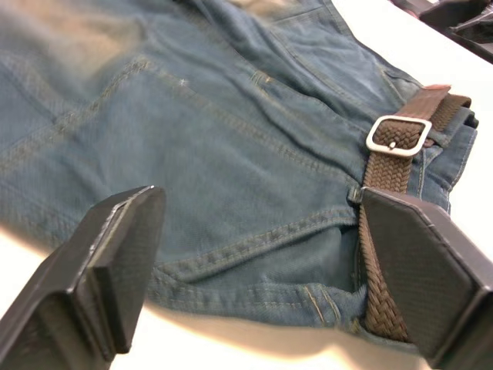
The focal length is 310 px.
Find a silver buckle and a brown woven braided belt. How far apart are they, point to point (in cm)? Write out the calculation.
Silver buckle: at (372, 146), depth ≈ 24.5 cm
Brown woven braided belt: at (397, 135), depth ≈ 24.7 cm
Difference across the image ≈ 2.4 cm
Depth difference = 24.7 - 24.5 = 0.2 cm
Total distance = √(difference across the image² + depth difference²) = √(2.4² + 0.2²) = 2.4 cm
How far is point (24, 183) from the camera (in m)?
0.158
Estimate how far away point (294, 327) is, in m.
0.157
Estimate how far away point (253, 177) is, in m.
0.207
